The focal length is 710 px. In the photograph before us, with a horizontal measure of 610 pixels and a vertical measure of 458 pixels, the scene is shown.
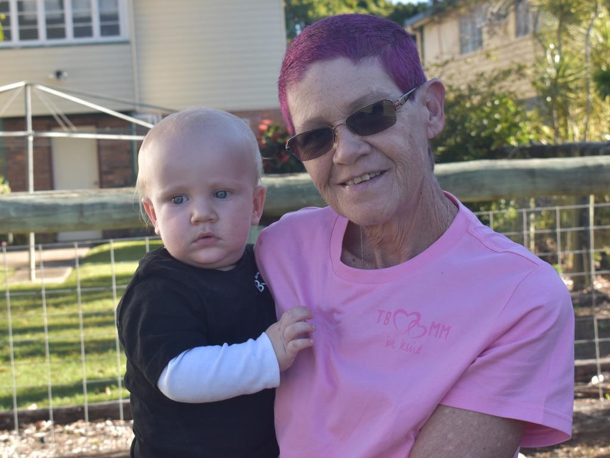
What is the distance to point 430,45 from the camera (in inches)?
1035

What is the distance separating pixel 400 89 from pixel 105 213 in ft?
5.83

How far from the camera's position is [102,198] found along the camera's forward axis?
3283mm

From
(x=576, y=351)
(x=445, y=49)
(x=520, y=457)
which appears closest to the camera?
(x=520, y=457)

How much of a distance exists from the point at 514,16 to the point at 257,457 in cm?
2066

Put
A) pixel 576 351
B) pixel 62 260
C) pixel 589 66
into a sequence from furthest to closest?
pixel 62 260 → pixel 589 66 → pixel 576 351

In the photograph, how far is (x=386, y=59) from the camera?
195cm

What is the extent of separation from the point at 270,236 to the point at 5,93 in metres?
17.5

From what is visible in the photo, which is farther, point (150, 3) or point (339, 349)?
point (150, 3)

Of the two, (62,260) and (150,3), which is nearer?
(62,260)

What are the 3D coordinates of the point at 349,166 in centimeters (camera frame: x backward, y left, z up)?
(-202, -13, 18)

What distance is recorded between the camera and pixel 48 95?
1792cm

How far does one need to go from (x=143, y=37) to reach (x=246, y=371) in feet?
57.2

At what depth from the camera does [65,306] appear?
377 inches

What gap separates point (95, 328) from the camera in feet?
27.0

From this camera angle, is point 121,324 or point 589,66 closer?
point 121,324

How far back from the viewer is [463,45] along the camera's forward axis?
24.1 m

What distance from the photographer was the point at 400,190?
2.02 meters

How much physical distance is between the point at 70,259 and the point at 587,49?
32.6 ft

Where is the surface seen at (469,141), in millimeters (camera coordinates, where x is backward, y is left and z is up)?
(-10562, -2454, 1309)

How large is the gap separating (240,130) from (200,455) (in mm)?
977

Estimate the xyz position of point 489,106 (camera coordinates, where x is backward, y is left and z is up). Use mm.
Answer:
(-11000, -2861, 1900)

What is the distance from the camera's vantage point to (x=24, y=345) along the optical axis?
745cm
